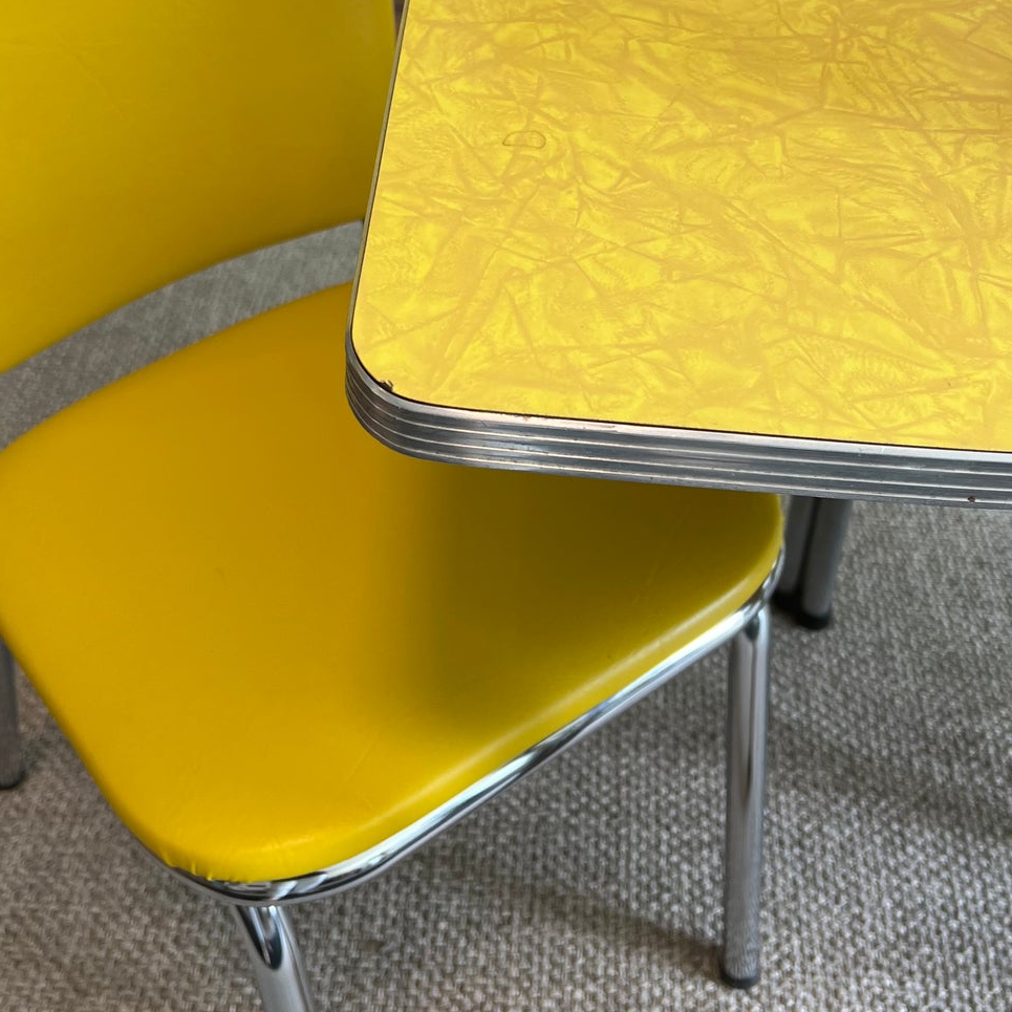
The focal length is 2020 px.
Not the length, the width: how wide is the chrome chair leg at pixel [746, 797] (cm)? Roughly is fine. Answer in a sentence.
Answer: The width of the chrome chair leg at pixel [746, 797] is 2 cm.
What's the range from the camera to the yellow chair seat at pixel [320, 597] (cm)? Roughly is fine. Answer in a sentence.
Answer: The yellow chair seat at pixel [320, 597] is at a depth of 116 cm.
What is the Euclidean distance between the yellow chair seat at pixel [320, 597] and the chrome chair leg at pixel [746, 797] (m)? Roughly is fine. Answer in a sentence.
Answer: The straight-line distance between the yellow chair seat at pixel [320, 597] and the chrome chair leg at pixel [746, 797] is 0.35 m.
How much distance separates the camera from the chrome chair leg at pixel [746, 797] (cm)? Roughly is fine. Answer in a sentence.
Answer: The estimated depth of the chrome chair leg at pixel [746, 797] from the camera is 132 cm.
